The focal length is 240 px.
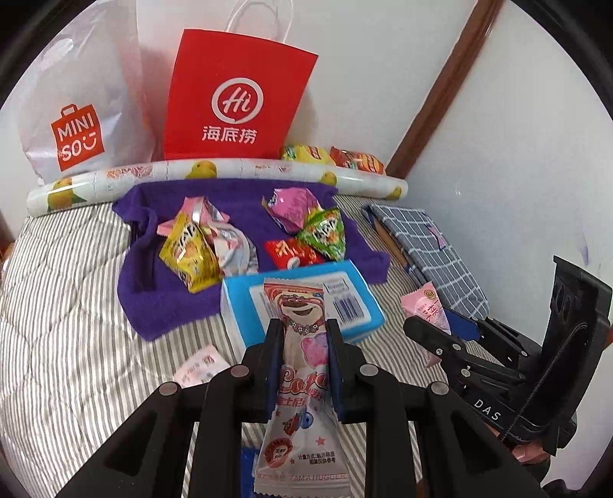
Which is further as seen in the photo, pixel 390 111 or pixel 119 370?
pixel 390 111

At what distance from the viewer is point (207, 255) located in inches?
9.27

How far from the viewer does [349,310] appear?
23.1 centimetres

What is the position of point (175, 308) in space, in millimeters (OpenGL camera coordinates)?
(-119, -40, -196)

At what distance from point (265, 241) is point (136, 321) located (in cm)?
20.7

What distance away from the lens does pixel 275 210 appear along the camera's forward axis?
0.334m

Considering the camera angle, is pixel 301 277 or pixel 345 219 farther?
pixel 345 219

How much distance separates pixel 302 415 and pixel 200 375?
14.2cm

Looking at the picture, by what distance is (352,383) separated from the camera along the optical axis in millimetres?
71

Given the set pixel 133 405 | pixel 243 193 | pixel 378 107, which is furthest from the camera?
pixel 378 107

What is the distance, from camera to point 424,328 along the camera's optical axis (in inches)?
6.13

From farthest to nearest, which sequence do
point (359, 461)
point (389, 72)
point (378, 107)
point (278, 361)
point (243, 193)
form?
point (378, 107) > point (389, 72) > point (243, 193) > point (359, 461) > point (278, 361)

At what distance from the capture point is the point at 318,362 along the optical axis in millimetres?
94

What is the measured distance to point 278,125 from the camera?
14.61 inches

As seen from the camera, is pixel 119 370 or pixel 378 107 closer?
pixel 119 370

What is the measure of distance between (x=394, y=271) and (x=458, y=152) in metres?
0.488

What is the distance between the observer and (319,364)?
94mm

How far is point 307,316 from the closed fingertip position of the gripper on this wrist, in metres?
0.017

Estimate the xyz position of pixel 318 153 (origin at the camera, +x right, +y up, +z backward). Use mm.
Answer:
(38, 269, -518)

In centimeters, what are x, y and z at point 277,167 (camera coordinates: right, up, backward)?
(-4.4, 17.5, -39.0)

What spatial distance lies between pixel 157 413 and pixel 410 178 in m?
0.856

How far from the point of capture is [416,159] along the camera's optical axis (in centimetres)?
67.3

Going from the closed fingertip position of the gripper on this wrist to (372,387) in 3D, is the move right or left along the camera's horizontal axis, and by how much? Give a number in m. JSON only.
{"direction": "right", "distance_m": 0.023}

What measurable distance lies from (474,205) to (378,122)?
373 millimetres

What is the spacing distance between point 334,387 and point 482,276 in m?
0.695

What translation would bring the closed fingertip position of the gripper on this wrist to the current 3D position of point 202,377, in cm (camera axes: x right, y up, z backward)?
(-8.8, -6.4, -4.7)

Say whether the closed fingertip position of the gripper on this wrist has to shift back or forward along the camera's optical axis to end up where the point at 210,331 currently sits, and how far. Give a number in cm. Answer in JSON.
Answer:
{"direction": "forward", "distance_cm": 9.6}
